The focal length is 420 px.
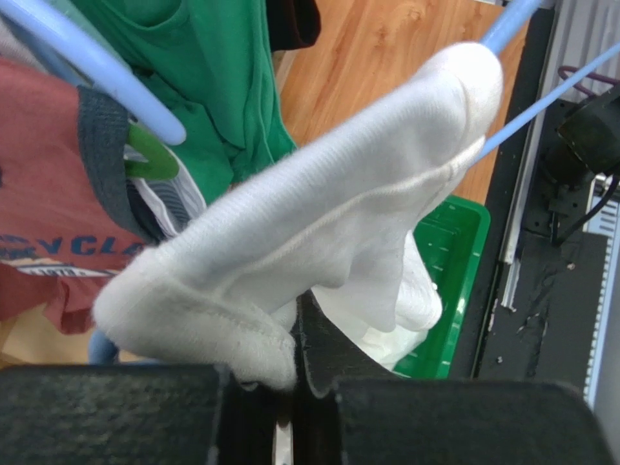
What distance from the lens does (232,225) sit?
2.62 inches

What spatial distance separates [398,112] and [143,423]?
0.06 metres

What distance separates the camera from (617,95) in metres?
0.43

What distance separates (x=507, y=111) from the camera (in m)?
0.61

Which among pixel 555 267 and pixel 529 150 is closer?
pixel 555 267

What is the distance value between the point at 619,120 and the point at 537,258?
7.15 inches

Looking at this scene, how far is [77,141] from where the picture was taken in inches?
5.99

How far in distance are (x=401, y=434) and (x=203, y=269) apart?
0.143 feet

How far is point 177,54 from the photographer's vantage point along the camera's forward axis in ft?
1.41

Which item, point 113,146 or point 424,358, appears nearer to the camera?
point 113,146

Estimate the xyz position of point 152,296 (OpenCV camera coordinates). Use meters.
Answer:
(-0.024, 0.010, 0.063)

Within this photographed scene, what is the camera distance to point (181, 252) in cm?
6.5

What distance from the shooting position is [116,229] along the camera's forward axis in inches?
12.49

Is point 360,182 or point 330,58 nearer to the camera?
point 360,182

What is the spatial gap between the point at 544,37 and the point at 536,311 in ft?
1.36

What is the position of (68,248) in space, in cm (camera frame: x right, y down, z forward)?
(-19.7, 1.3, 33.0)

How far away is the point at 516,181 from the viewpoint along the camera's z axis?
1.903 feet

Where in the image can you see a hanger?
(508, 24)
